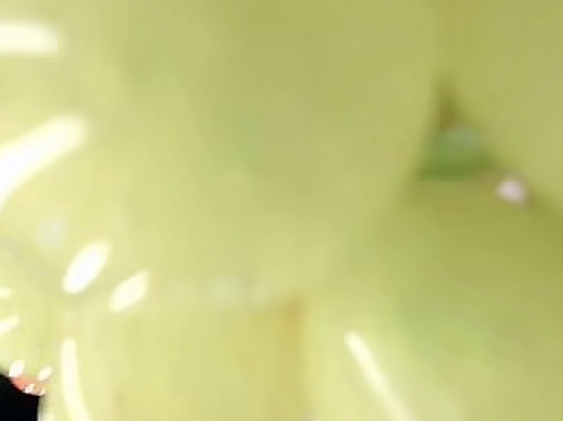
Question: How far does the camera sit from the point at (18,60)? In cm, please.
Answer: 4.2 cm

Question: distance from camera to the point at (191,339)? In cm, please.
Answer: 5.7 cm

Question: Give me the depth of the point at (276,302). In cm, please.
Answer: 5.6 cm

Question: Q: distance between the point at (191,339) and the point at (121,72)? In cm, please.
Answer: 3.2 cm

